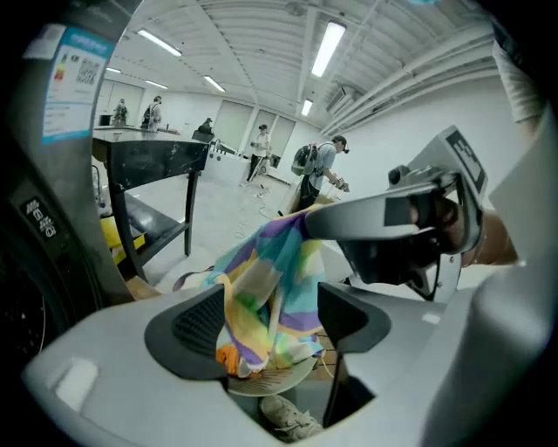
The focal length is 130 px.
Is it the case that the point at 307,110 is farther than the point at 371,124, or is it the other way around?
the point at 307,110

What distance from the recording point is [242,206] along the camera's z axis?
218.8 centimetres

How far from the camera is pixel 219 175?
2790 mm

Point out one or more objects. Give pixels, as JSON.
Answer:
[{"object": "laundry basket", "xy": [277, 377]}]

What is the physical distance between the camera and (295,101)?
3.10 metres

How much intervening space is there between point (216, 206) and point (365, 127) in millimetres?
3407

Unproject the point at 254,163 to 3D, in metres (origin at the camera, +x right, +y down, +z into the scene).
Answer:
(-0.518, -1.419, 3.025)

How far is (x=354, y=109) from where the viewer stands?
201.4 cm

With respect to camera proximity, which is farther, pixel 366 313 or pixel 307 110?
pixel 307 110

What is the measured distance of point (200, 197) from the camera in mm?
1863

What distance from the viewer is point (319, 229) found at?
8.3 cm

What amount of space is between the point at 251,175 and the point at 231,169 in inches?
22.36

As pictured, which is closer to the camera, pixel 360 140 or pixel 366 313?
pixel 366 313

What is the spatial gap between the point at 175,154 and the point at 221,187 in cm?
227.1

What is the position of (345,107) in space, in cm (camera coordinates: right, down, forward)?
(156.9, -255.2, 217.5)

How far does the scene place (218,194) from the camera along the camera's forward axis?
221.9 cm

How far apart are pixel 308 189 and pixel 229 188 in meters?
1.71

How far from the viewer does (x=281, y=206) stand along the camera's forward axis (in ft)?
9.34
